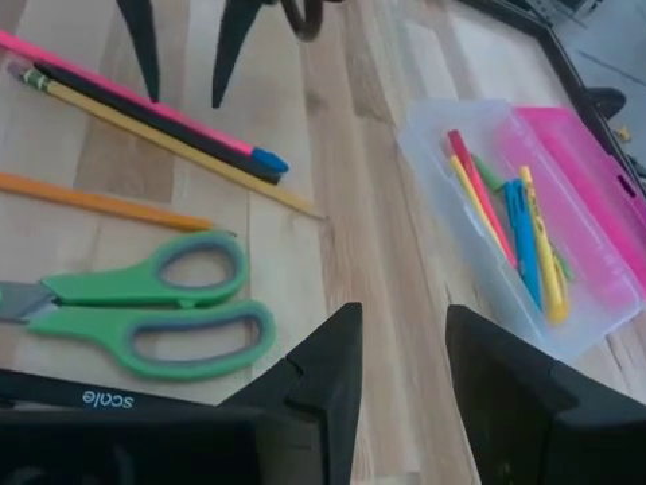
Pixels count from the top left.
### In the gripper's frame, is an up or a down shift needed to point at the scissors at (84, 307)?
down

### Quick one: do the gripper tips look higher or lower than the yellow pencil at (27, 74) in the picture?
lower

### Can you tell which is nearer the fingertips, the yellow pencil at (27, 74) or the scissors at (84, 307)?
the scissors

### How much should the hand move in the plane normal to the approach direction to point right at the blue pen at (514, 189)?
right by 4.5 inches and down by 1.1 inches

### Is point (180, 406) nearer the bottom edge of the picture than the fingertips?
yes

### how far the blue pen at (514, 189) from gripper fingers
11.3 inches

